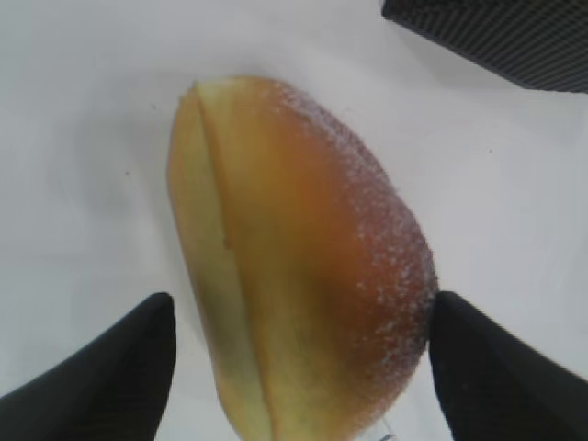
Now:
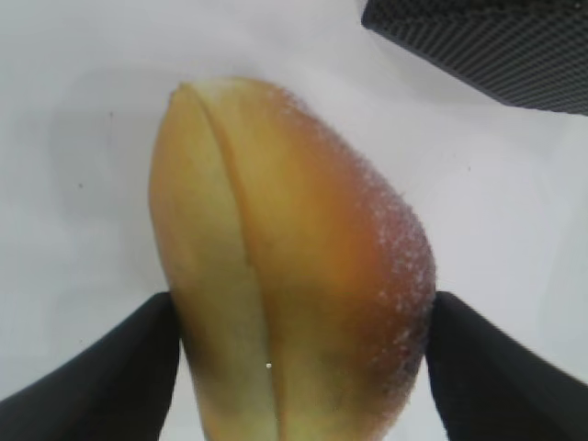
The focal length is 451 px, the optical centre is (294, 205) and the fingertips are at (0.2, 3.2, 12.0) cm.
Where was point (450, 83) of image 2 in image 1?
[470, 68]
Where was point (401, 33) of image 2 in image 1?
[420, 22]
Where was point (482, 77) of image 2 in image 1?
[500, 61]
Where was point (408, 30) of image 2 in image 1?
[426, 19]
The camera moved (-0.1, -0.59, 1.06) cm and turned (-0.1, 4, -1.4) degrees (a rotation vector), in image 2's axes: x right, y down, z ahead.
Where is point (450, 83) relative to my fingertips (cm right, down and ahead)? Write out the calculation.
Same point in image 1: (470, 68)
Lens distortion: small
With the camera's turn undone = (470, 68) rotated by (0.1, -4, 1.4) degrees = (438, 74)
Disparity in x = 438 - 450 = -12 px
Pixels from centre = 438 - 294 = 144 px
Depth = (focal length * move right - pixels from centre * move ahead) / disparity = (451 * (-0.1) - 144 * 1.06) / (-12) = (-45.1 - 152.64) / (-12) = -197.74 / (-12) = 16.5 cm
Right of the camera = (x - centre x) * depth / focal length = (450 - 294) * 16.5 / 451 = 5.7 cm
Down from the camera = (y - centre y) * depth / focal length = (83 - 205) * 16.5 / 451 = -4.5 cm
Offset = (right, down, depth) - fingertips = (5.7, -4.5, 16.5) - (0.2, 3.2, 12.0) = (5.5, -7.7, 4.5) cm
Would closing now pinch that exact spot? no
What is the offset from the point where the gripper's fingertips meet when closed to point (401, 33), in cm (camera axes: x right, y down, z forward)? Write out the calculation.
Same point in image 1: (420, 22)
Lens distortion: small, but the point shifts too little to triangulate reliably
Depth by eye ~ 13.6 cm
Right of the camera = (x - centre x) * depth / focal length = (401 - 294) * 13.6 / 451 = 3.2 cm
Down from the camera = (y - centre y) * depth / focal length = (33 - 205) * 13.6 / 451 = -5.2 cm
Offset = (right, down, depth) - fingertips = (3.2, -5.2, 13.6) - (0.2, 3.2, 12.0) = (3.0, -8.4, 1.6) cm
Would closing now pinch that exact spot? no
